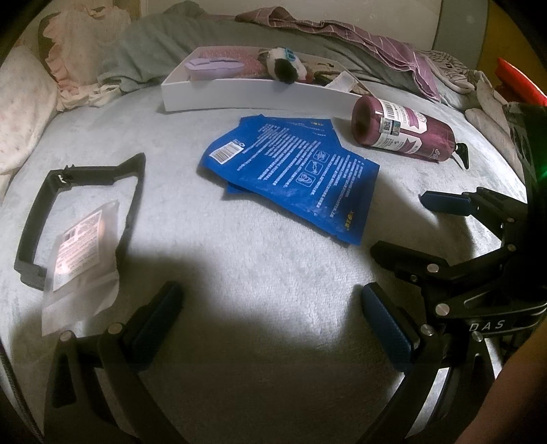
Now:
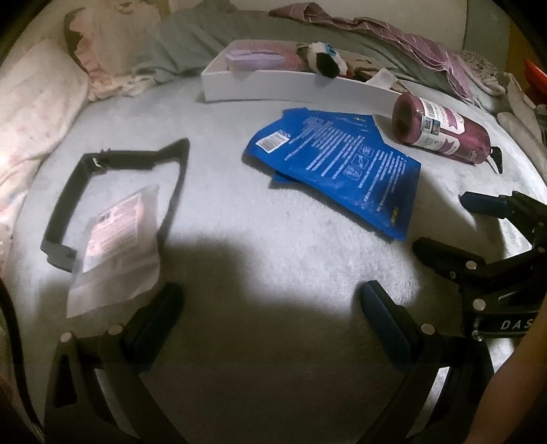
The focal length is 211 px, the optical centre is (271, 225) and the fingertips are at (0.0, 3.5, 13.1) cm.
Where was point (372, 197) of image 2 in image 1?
[326, 202]
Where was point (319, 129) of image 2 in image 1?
[274, 137]
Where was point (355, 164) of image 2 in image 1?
[308, 171]
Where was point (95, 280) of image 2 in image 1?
[64, 298]
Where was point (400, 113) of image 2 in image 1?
[360, 115]
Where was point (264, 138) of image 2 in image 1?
[218, 148]
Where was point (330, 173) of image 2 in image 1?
[282, 181]
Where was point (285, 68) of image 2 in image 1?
[244, 76]
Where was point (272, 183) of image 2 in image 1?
[225, 194]
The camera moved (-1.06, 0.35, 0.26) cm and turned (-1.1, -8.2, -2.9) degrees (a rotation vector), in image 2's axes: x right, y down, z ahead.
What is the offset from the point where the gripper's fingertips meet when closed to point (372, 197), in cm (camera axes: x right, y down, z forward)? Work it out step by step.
Match in image 1: (326, 202)
Lens distortion: too large to triangulate
Depth by eye ≈ 12.2 cm
Right of the camera ≈ 6.5 cm
Down from the camera ≈ -1.8 cm
From the fingertips = (right, down, depth) - fingertips = (6.5, -1.8, 12.2) - (0.0, 3.5, 13.1) = (6.5, -5.3, -0.9) cm
Would closing now pinch that exact spot? no
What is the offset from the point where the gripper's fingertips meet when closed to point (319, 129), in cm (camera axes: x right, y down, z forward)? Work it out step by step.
Match in image 1: (274, 137)
Lens distortion: too large to triangulate
Depth by eye ≈ 16.2 cm
Right of the camera ≈ 4.1 cm
Down from the camera ≈ -8.1 cm
From the fingertips = (right, down, depth) - fingertips = (4.1, -8.1, 16.2) - (0.0, 3.5, 13.1) = (4.1, -11.6, 3.1) cm
Would closing now pinch that exact spot? no
